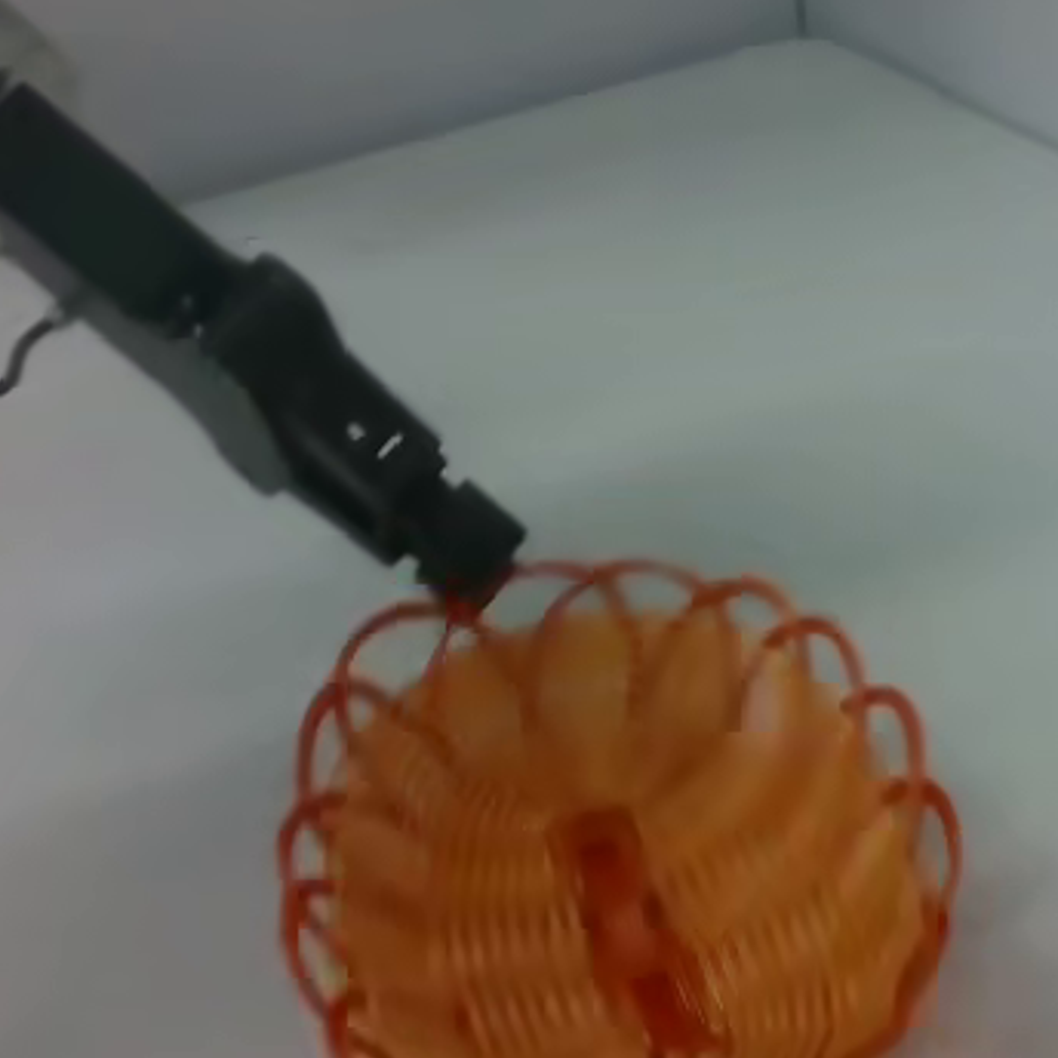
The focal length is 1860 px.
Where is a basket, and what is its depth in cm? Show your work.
Pixel: (622, 875)
Endpoints: (284, 871), (958, 871)
Size in the image = 958 - 284 = 674 px
True size ≈ 16.3 cm
Distance = focal length × true size / size in the image = 1860 × 16.3 / 674 = 45.0 cm
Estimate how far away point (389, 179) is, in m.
0.870
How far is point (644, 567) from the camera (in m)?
0.542
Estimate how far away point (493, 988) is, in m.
0.399
